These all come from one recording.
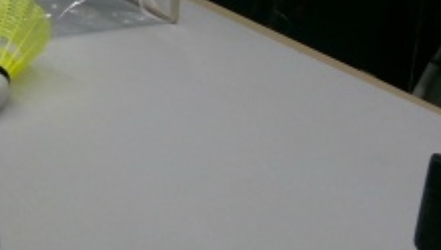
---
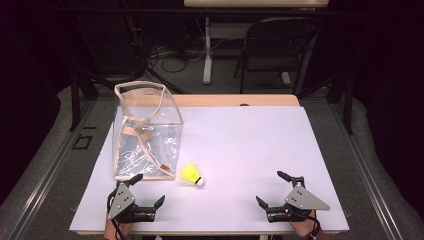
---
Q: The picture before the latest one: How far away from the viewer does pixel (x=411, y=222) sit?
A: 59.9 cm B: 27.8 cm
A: B: 27.8 cm
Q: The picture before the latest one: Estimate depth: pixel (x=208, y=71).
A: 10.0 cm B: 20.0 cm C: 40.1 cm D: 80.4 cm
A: C: 40.1 cm
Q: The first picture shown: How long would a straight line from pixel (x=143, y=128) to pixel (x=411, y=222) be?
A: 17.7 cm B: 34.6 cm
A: A: 17.7 cm
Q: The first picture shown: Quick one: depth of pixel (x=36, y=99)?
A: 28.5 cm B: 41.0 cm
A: A: 28.5 cm
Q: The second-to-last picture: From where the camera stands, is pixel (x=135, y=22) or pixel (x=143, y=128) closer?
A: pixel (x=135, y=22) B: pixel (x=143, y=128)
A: B: pixel (x=143, y=128)
